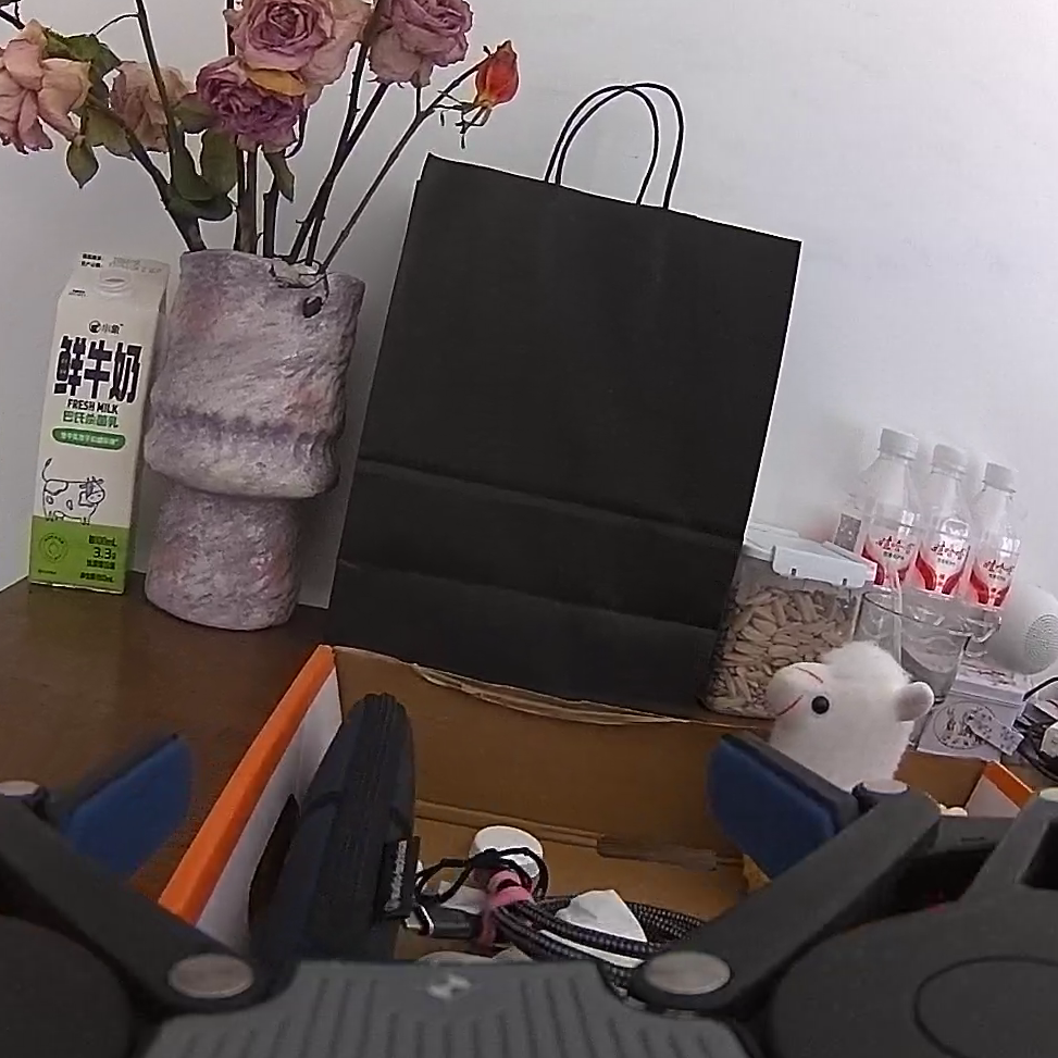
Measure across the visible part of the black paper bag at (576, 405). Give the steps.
True size ≈ 25.0 cm
Edge pixels: (378, 362), (761, 446)
Apparent size = √((761 - 378)² + (446 - 362)²) = 392 px
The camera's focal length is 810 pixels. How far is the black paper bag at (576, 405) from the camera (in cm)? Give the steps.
Distance = focal length · true size / apparent size = 810 · 25.0 / 392 = 51.7 cm
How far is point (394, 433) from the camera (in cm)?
49.7
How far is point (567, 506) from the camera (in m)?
0.51
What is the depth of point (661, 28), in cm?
54.5
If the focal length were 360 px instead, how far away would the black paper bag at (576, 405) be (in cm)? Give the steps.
Distance = focal length · true size / apparent size = 360 · 25.0 / 392 = 23.0 cm
